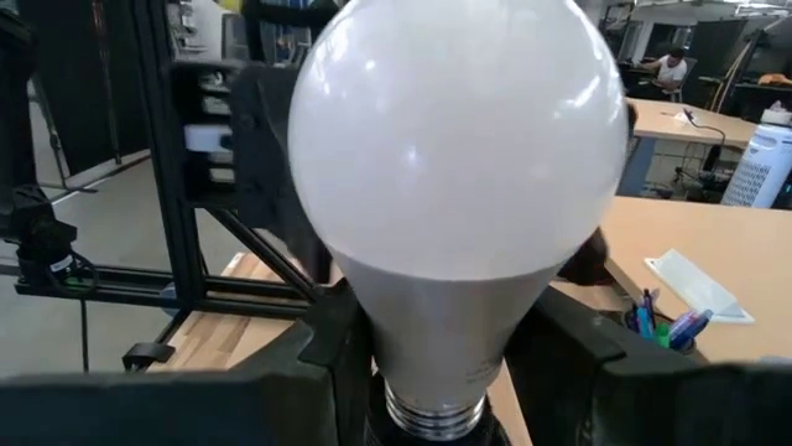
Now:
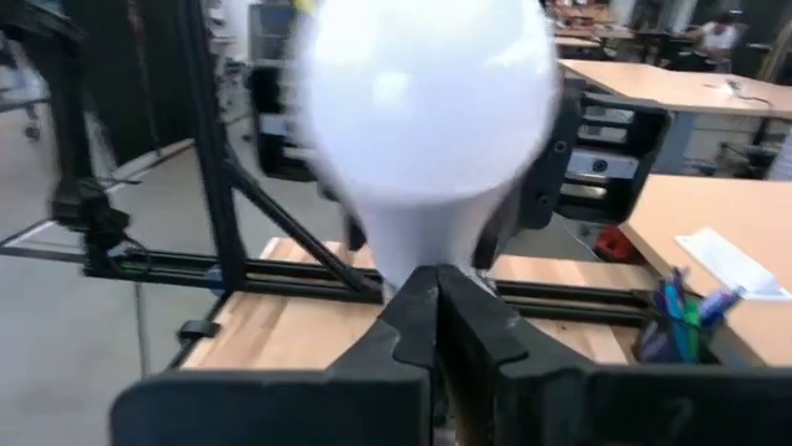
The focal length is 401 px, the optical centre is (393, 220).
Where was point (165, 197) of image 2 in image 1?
[124, 207]
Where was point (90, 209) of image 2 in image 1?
[27, 221]
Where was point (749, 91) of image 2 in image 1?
[701, 120]
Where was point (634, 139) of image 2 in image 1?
moved
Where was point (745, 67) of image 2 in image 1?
[695, 98]
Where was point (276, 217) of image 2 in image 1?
[239, 232]
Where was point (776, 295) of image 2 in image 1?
[739, 317]
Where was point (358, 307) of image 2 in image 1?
hidden
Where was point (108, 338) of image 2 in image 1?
[50, 359]
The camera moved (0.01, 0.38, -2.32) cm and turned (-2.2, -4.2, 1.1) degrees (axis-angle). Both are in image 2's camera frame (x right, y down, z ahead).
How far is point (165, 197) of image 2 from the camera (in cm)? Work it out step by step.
In image 1: (124, 207)
Lens distortion: small
Without the rotation = (124, 207) rotated by (2.2, 4.2, -1.1) degrees = (164, 197)
Parallax in x = 164 - 165 = -1 px, too small to triangulate
Depth by eye ~ 263.9 cm
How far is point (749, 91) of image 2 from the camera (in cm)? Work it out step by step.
In image 1: (701, 120)
Lens distortion: small
Without the rotation = (701, 120) rotated by (2.2, 4.2, -1.1) degrees = (752, 90)
Parallax in x = 752 - 749 = 3 px, too small to triangulate
Depth by eye ~ 207.5 cm
